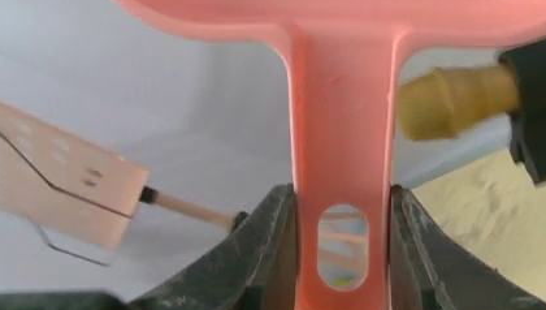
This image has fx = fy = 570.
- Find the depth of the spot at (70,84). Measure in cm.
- ~106.0 centimetres.
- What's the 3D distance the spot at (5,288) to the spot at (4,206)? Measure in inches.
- ~9.8 inches.
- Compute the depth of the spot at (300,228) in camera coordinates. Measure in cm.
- ~14.7 centimetres.
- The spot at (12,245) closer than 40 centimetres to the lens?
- No.
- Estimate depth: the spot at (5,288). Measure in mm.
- ~982 millimetres.
